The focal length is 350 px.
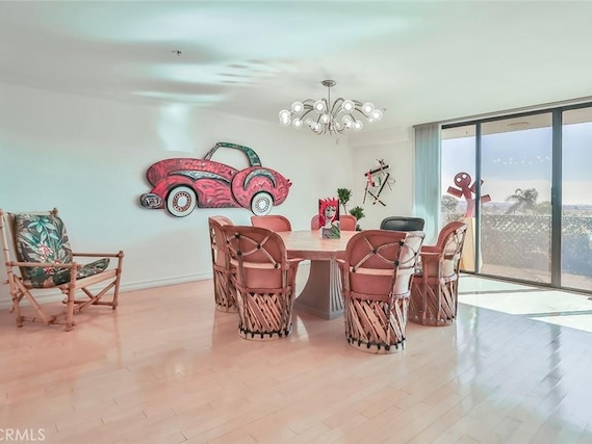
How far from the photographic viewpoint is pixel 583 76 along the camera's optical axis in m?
3.49

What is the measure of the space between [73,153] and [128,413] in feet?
10.7

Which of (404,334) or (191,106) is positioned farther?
(191,106)

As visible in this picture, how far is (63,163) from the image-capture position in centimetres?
394

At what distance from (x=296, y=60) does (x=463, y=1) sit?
1368mm

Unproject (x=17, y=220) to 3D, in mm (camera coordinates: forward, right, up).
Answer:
(3271, -2583, 10)

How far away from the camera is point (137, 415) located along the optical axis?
5.87 feet

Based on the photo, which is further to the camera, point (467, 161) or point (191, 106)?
point (467, 161)

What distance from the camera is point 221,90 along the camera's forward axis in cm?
396

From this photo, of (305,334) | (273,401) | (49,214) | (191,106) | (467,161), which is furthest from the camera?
(467,161)

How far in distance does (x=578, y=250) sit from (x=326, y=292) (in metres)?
3.49

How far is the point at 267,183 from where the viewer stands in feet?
18.4

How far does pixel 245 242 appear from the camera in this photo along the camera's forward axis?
2.68m

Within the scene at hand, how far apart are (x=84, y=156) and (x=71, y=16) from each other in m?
2.08

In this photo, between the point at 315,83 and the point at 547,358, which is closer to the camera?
the point at 547,358

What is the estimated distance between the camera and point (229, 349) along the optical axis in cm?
260

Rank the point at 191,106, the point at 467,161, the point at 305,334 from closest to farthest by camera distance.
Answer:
the point at 305,334
the point at 191,106
the point at 467,161

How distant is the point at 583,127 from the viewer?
445 cm

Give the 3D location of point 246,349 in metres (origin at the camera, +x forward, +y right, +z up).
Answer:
(2.60, -0.37, -0.94)

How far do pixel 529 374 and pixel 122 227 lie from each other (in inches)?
169

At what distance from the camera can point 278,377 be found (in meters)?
2.18

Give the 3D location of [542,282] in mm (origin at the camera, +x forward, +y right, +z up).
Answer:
(4757, 3328, -814)

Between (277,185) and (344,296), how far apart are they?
3.33 meters
